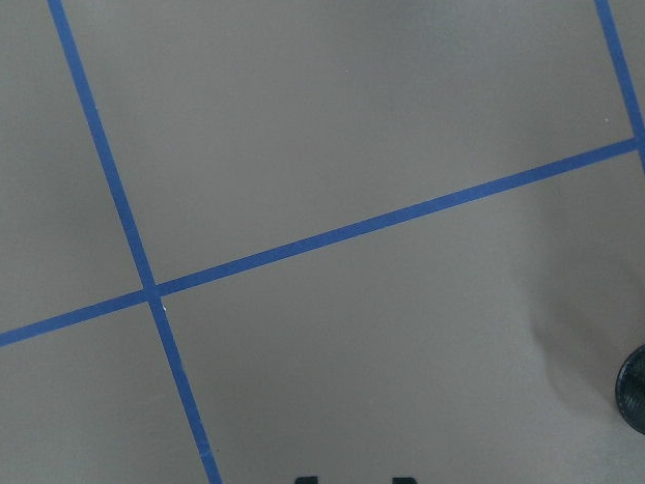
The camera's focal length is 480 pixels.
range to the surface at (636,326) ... 383 mm.
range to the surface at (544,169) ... 376 mm.
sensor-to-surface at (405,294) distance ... 381 mm.
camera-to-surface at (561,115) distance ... 373 mm.
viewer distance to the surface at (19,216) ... 375 mm.
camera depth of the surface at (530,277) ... 380 mm.
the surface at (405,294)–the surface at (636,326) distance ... 186 mm.
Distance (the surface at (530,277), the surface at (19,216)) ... 405 mm.
